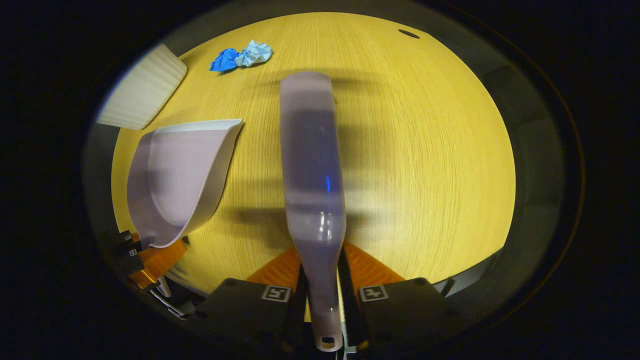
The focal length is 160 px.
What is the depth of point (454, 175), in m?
0.13
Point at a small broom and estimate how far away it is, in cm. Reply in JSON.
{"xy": [312, 165], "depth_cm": 8.4}
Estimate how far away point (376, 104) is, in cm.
12.9
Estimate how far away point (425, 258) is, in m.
0.13
